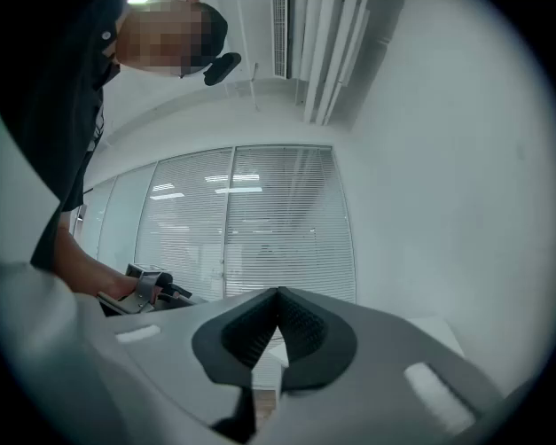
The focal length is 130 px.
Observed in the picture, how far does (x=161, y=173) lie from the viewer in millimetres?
1332

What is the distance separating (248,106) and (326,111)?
108.0 centimetres

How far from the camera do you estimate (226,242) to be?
1.072 m

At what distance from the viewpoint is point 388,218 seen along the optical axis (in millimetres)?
816

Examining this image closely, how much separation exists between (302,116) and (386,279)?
1.928 m

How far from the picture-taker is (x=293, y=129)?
4.471 ft

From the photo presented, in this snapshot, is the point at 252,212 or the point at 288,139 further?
the point at 288,139

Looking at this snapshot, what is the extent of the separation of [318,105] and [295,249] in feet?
5.627

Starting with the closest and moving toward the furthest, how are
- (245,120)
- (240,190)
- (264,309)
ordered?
(264,309) < (240,190) < (245,120)

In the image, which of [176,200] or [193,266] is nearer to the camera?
[193,266]

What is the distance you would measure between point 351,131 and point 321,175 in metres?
0.720

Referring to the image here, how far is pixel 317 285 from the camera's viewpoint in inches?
37.63

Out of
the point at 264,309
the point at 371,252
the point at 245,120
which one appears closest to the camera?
the point at 264,309

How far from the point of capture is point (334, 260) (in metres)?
1.002

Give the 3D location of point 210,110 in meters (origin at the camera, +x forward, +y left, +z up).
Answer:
(1.580, 1.041, 1.740)

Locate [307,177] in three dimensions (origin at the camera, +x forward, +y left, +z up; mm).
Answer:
(1218, -277, 423)

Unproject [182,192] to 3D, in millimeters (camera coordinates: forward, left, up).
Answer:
(1230, 1017, 314)

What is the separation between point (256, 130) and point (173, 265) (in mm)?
1686

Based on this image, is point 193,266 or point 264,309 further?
point 193,266

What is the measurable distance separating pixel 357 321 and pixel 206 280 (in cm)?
121.3

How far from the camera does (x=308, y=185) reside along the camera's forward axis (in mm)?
1194

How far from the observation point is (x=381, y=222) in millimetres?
904

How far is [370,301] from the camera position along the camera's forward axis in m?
0.836
